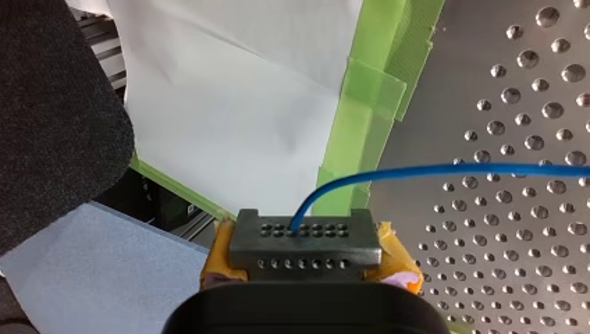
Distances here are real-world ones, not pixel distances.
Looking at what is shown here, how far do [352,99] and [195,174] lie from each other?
0.23 meters

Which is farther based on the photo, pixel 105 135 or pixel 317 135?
pixel 105 135

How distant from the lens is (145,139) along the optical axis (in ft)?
1.55

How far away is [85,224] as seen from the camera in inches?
19.35

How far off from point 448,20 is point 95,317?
61.7 centimetres

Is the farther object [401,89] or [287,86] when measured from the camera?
[287,86]

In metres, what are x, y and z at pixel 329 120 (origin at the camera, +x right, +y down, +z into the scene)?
(0.022, -0.040, 0.288)

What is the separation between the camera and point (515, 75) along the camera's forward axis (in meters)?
0.20

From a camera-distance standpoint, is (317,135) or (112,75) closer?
(317,135)

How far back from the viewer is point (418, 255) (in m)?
0.31

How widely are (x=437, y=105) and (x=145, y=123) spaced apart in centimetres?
33.0

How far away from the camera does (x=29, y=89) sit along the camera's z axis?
1.304ft

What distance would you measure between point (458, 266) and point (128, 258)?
1.206ft

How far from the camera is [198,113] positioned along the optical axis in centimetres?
38.7

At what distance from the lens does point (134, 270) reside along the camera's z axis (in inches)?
19.72

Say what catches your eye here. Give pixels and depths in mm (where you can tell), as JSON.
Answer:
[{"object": "blue cable", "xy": [451, 169]}, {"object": "desk", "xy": [529, 230], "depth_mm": 248}]

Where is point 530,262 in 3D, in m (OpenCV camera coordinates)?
(0.144, 0.052, 0.260)

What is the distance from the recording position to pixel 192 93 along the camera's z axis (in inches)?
14.91
